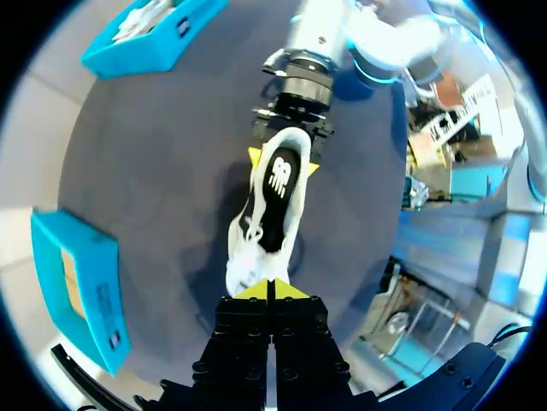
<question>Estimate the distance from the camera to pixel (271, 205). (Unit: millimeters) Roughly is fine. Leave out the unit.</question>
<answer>297</answer>
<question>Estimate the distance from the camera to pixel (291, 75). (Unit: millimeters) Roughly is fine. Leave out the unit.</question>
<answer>184</answer>
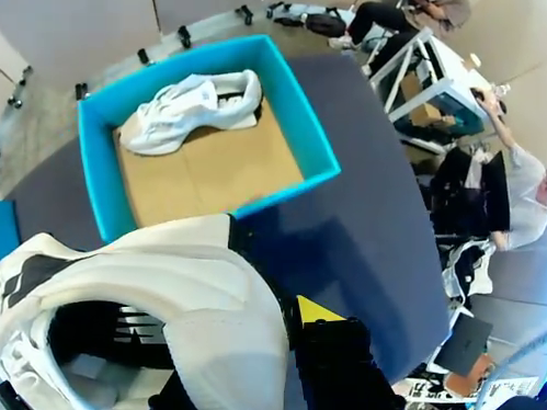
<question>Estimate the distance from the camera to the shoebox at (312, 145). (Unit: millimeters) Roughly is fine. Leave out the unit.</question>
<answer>381</answer>
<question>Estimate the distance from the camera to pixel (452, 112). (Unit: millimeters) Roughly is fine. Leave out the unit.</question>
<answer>943</answer>
